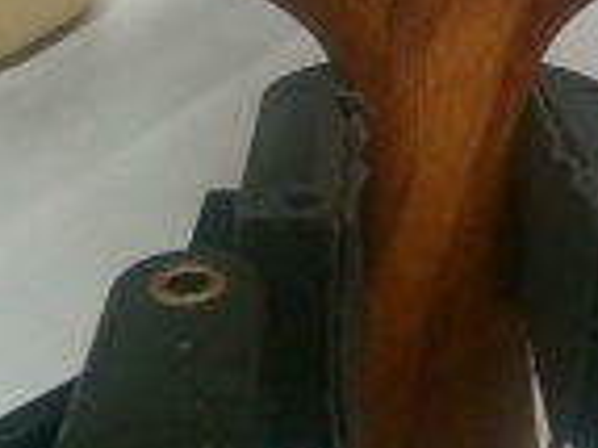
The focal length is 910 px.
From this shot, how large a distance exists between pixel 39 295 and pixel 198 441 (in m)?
0.17

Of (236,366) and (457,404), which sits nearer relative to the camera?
(236,366)

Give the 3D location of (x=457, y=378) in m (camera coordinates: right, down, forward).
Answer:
(0.015, 0.014, 0.085)

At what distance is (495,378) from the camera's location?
0.09 meters

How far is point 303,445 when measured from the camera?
7.8 centimetres

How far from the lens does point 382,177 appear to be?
85mm

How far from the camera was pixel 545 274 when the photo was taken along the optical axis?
80 millimetres

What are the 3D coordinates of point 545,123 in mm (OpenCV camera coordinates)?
(23, -9, 82)

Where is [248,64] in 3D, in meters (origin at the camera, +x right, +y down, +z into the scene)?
(-0.014, -0.045, 0.256)

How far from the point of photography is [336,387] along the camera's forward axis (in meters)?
0.07

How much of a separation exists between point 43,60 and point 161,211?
0.219ft

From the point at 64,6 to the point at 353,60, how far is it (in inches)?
7.58

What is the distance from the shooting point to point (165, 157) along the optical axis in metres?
0.24

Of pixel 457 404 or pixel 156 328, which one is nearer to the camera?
pixel 156 328

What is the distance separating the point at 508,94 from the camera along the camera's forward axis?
0.08 m

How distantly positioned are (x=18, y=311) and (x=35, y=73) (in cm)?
7.7

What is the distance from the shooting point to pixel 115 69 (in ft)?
0.84

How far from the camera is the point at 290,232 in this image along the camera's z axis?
7.0cm

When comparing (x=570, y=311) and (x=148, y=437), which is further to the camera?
(x=570, y=311)

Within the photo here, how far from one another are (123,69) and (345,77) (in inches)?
7.20

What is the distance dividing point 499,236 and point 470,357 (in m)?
0.01
